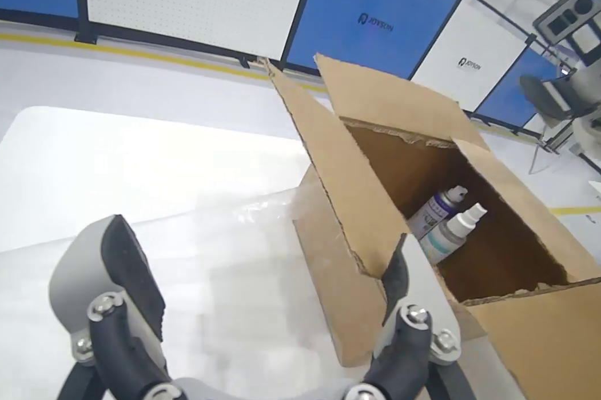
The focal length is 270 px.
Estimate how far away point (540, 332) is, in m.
0.18
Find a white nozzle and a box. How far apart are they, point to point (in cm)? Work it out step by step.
White nozzle: pixel (461, 223), depth ≈ 33.1 cm
Box: pixel (522, 282), depth ≈ 34.8 cm
Gap across the image ≈ 13.0 cm
Depth gap = 34.8 - 33.1 = 1.7 cm
Total distance = sqrt(gap across the image^2 + depth gap^2) = sqrt(13.0^2 + 1.7^2) = 13.1 cm
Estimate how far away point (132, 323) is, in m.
0.08
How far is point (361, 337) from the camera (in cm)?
26.1
